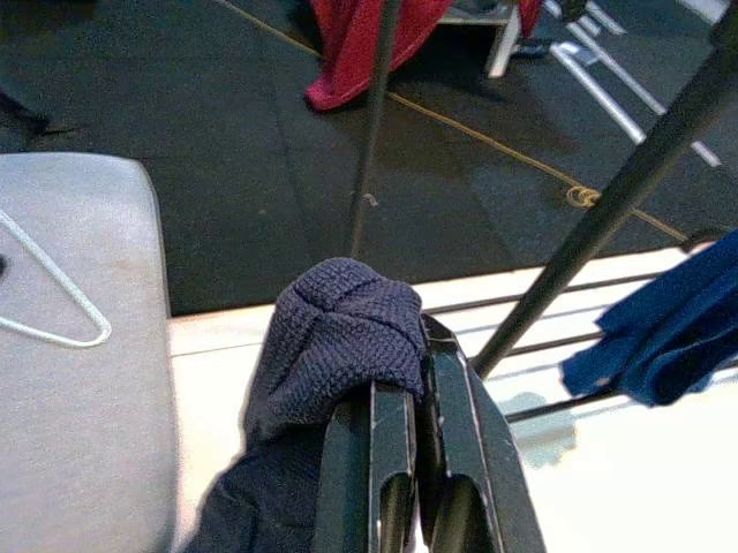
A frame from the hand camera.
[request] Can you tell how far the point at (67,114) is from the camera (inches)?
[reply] 43.9 in
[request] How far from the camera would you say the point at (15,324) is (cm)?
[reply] 44.4 cm
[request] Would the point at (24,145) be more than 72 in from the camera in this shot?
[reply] no
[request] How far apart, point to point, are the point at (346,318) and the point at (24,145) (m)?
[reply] 1.201 m
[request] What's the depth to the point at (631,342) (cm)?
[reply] 61.7 cm
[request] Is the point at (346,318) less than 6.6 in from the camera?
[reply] yes
